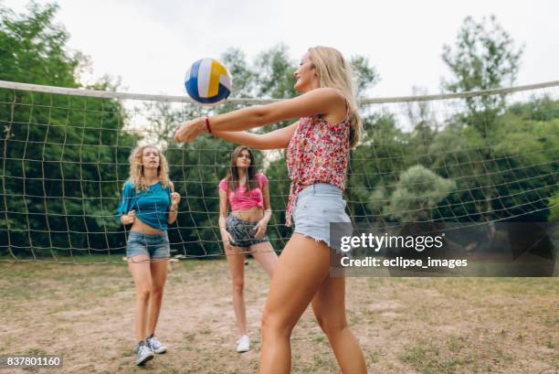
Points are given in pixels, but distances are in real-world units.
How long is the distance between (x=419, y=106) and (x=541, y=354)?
310 centimetres

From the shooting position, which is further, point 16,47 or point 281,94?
point 281,94

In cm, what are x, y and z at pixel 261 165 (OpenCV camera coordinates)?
(-32, -40, 760)

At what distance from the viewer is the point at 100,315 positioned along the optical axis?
15.8ft

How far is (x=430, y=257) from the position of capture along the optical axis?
775 centimetres

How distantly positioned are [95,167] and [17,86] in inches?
274

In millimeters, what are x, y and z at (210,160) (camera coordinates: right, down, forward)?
(-1733, -666, 10578)

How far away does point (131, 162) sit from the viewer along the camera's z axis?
3.43 m

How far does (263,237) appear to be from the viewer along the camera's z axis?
3.51 m

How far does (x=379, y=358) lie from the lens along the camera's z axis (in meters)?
3.12

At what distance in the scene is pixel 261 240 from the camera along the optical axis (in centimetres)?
350

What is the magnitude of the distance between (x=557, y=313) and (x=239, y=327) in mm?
3332

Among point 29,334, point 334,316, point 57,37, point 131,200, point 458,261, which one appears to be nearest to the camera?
point 334,316

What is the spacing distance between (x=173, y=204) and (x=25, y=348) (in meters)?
1.77

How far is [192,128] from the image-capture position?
1.71 m

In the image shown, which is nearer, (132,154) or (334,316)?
(334,316)

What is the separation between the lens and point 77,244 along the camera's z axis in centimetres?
1077

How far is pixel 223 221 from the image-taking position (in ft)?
11.9

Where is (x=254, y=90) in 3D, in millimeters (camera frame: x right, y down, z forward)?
(-1081, -4126, 18109)

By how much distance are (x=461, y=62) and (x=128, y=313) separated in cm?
1438

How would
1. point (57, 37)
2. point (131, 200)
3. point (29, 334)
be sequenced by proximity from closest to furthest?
point (131, 200)
point (29, 334)
point (57, 37)

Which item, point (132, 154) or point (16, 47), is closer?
point (132, 154)

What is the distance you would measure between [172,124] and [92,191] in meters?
3.29
